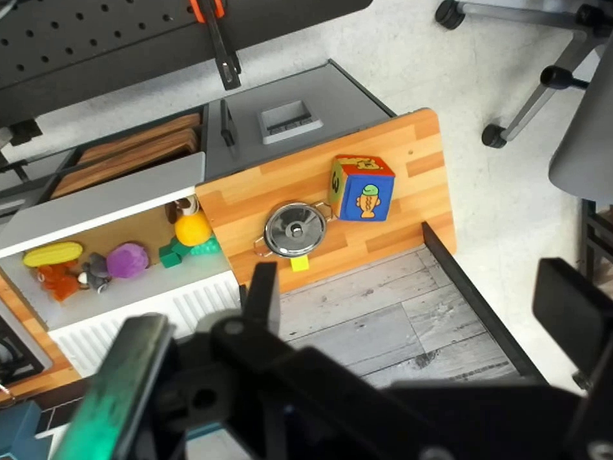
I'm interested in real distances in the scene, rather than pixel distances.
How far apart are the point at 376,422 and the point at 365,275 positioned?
0.745 metres

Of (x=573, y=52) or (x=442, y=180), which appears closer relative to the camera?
(x=442, y=180)

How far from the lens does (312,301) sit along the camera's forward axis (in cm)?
80.6

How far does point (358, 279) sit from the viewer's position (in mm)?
814

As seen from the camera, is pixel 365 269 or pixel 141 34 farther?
pixel 365 269

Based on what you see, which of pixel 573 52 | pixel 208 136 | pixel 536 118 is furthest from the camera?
pixel 536 118

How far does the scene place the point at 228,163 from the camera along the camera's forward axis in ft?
2.648

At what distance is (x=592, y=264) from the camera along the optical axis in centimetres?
158.2

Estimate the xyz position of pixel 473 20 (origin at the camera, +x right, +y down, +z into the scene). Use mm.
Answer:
(428, -535, 1190)

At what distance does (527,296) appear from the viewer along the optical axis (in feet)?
5.559

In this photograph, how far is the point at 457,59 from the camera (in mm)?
1236

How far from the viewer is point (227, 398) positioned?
0.103 metres

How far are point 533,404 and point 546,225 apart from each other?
64.79 inches

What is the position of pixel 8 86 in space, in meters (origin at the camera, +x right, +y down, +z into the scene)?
(-0.300, -0.145, 0.497)

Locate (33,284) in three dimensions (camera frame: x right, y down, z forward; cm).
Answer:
(-45.5, 9.2, 82.3)

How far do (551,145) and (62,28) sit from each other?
1350 millimetres

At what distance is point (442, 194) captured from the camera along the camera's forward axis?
78.2 centimetres

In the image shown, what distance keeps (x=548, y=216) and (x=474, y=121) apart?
460mm

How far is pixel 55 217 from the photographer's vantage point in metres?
0.808

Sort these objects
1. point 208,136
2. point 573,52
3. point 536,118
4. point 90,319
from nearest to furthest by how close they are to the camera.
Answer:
1. point 90,319
2. point 208,136
3. point 573,52
4. point 536,118

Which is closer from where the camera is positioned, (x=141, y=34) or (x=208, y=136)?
(x=141, y=34)

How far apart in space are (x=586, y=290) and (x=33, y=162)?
131.1cm

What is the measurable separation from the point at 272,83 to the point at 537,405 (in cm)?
116.8
